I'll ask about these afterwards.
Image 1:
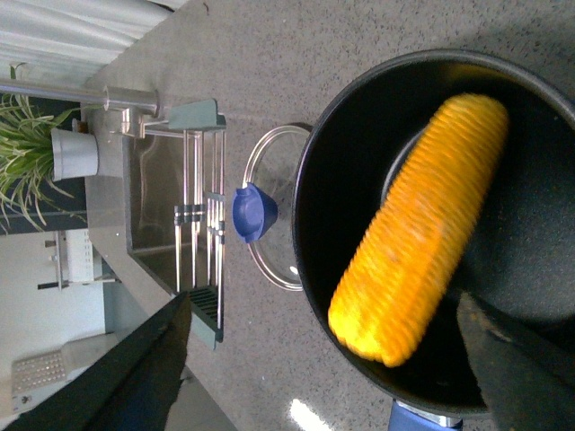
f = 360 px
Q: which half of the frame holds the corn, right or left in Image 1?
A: right
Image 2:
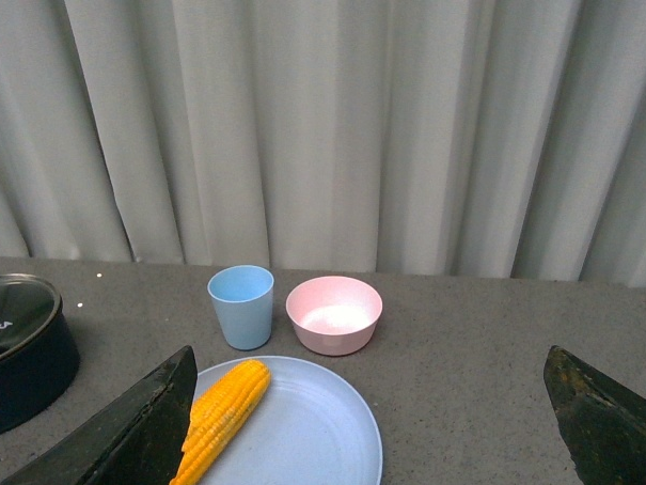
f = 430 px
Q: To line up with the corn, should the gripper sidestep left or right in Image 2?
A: left
